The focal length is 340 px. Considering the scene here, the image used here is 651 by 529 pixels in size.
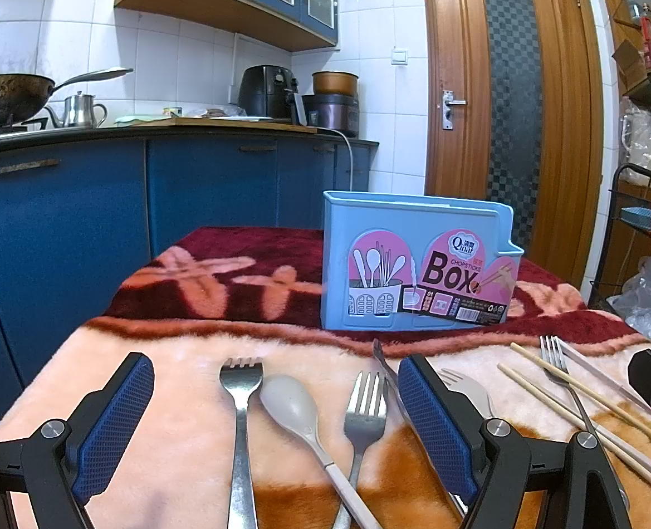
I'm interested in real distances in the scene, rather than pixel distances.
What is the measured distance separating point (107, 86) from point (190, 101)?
1.266 ft

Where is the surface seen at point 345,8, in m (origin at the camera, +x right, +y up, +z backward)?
(0.160, 1.374, -1.485)

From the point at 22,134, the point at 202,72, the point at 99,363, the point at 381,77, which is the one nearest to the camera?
the point at 99,363

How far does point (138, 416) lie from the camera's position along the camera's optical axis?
8.7 cm

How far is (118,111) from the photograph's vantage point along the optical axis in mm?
971

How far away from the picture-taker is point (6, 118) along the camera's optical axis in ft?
1.50

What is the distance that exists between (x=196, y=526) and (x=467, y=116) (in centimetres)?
159.8

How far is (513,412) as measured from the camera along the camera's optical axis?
0.19 meters

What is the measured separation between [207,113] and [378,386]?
3.687 feet

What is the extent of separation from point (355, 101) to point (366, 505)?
5.385 ft

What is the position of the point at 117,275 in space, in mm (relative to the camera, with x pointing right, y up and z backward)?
(-444, -26, -642)

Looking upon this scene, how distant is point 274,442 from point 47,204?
60.4 cm

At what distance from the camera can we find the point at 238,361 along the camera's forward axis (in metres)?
0.22

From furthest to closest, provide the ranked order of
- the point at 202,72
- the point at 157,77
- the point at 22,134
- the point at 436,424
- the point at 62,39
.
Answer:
the point at 202,72, the point at 157,77, the point at 62,39, the point at 22,134, the point at 436,424

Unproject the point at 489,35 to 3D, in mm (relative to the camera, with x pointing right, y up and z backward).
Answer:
(782, 1009, -1170)

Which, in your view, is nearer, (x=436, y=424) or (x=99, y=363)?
(x=436, y=424)

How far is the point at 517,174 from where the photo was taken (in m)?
1.33

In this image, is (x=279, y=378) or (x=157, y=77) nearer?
(x=279, y=378)

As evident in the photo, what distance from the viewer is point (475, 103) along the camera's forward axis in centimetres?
129.8

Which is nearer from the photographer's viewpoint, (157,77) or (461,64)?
(157,77)

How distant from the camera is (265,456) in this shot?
0.15 meters

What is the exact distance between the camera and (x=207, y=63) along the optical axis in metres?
1.25

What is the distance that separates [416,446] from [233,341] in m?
0.15
